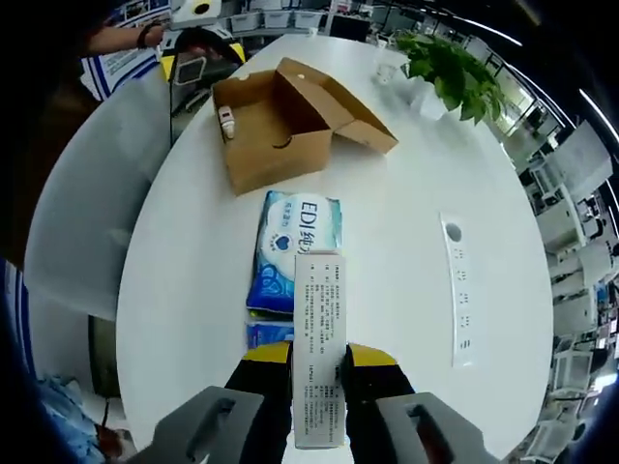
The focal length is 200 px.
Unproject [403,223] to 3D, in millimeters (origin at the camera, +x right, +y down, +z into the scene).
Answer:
(141, -43, 325)

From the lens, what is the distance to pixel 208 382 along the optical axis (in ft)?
0.655

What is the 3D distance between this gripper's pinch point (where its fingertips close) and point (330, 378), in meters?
0.042

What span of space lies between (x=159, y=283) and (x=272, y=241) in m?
0.201

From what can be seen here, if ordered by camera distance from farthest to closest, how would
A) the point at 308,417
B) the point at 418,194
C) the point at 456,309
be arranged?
the point at 418,194
the point at 456,309
the point at 308,417

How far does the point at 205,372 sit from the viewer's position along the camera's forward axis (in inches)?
8.03

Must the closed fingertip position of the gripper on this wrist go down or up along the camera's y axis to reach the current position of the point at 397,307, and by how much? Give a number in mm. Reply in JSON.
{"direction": "down", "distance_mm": 29}

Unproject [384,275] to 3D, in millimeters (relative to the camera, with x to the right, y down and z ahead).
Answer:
(94, 37, 288)

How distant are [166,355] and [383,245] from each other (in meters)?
0.366

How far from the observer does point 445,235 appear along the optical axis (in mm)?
332

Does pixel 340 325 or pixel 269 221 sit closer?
pixel 340 325

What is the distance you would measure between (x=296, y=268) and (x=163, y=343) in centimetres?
26.1

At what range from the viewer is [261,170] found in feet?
0.886

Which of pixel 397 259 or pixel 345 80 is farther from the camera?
pixel 345 80

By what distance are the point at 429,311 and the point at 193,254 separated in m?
0.367

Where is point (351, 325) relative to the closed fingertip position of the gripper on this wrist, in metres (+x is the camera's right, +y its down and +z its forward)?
(0.030, 0.045, 0.129)

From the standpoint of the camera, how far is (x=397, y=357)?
24.8 cm

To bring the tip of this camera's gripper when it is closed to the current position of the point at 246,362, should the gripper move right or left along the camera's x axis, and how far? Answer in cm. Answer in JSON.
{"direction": "left", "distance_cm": 4.5}

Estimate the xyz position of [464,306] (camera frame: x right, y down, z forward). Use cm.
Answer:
(25.8, 10.3, 28.9)

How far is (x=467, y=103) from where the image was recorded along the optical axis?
1.115ft

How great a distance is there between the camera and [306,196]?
24.2 cm

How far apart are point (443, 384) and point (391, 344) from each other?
0.449 ft

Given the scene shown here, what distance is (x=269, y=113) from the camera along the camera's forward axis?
0.379 m

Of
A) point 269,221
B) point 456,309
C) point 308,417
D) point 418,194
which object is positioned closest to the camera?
point 308,417

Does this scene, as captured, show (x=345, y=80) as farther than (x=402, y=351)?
Yes

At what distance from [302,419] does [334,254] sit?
0.305 ft

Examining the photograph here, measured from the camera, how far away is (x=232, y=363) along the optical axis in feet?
0.708
